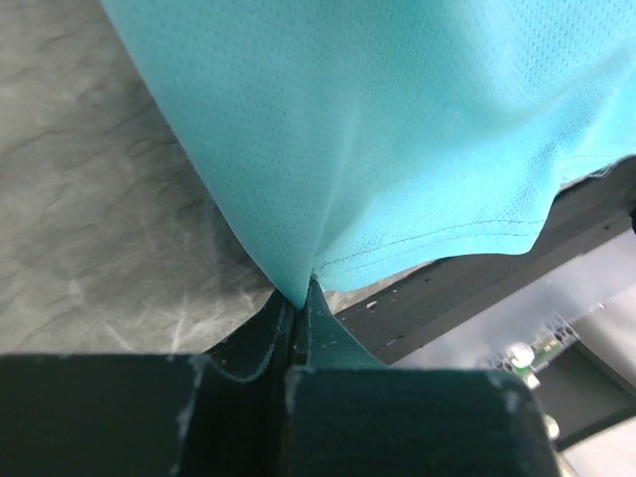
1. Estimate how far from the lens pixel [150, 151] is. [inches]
3.3 in
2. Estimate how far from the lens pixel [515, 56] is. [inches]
4.1 in
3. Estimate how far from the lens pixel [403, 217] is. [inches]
5.7 in
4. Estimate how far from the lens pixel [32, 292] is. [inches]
3.9 in
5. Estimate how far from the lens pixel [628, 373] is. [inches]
41.0 in
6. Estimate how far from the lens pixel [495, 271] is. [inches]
9.7 in
